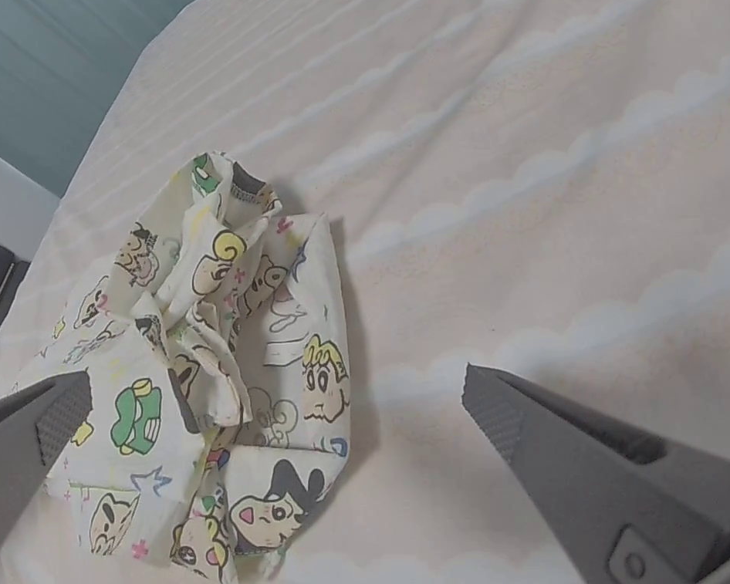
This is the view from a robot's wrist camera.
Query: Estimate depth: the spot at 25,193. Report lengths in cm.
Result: Approx. 167.0 centimeters
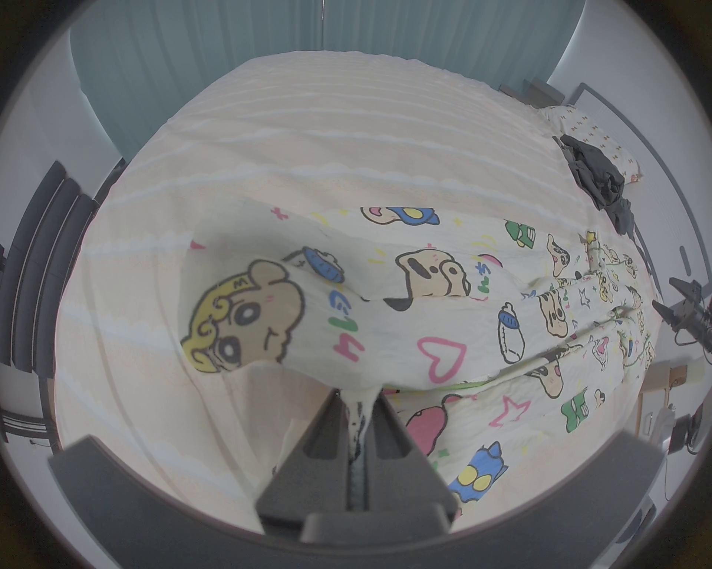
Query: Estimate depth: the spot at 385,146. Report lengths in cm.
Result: Approx. 18.1 centimeters
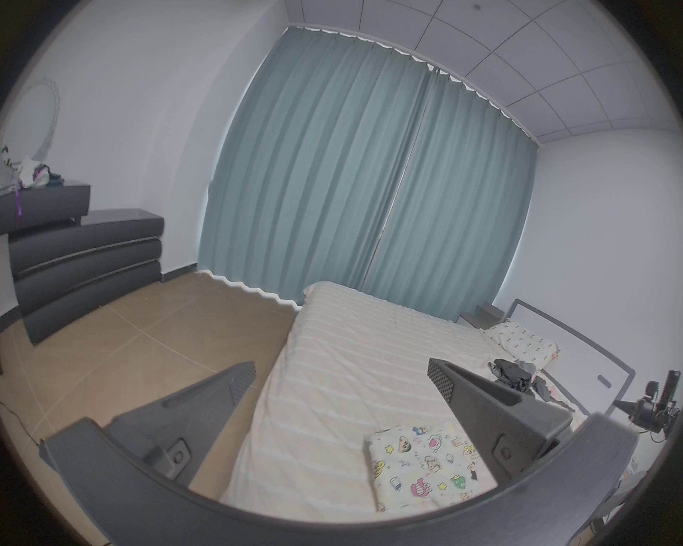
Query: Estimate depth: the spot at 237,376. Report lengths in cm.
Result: Approx. 6.6 centimeters
